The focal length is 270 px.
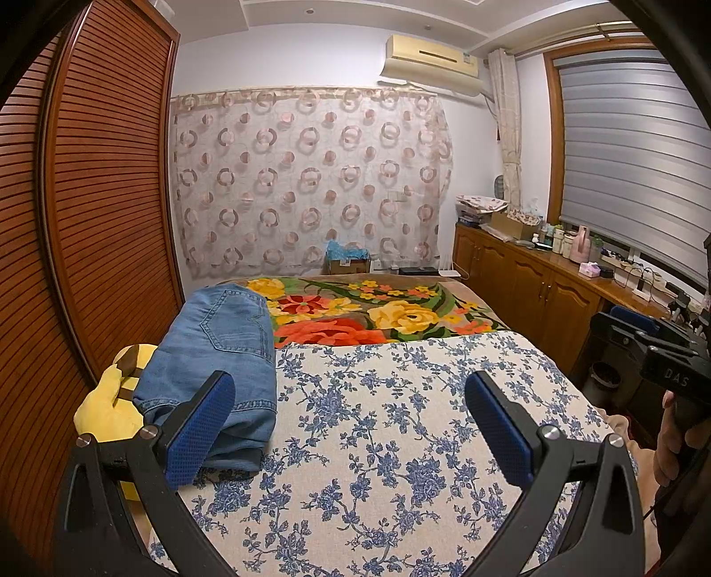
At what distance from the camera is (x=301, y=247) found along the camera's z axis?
2.045 metres

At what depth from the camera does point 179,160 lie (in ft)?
5.176

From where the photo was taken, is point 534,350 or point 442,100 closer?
point 534,350

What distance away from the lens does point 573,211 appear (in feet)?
4.474

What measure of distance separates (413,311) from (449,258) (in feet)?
4.326

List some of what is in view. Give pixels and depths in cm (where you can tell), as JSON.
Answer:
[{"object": "yellow plush toy", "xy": [113, 400]}, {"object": "slatted wooden wardrobe", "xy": [102, 212]}, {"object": "blue-flowered sheet", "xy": [378, 422], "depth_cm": 33.0}, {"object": "cardboard box", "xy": [349, 263], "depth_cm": 193.9}, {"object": "bright floral blanket", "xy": [378, 314], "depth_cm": 115.7}]

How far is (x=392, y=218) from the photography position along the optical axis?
2071mm

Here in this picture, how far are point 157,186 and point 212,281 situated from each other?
1220mm

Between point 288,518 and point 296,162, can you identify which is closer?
point 288,518

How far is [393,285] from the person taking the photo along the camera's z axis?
145.3cm

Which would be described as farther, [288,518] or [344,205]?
[344,205]

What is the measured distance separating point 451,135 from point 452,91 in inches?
16.10

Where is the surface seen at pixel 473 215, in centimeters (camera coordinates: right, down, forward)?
(99.8, -66.4, 197.9)

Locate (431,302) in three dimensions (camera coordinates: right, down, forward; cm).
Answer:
(39.5, 2.3, 127.8)

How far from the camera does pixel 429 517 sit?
20.3 centimetres

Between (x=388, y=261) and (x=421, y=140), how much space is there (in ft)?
3.351

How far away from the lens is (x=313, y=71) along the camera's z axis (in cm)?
150.5

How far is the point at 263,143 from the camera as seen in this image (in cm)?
168.5
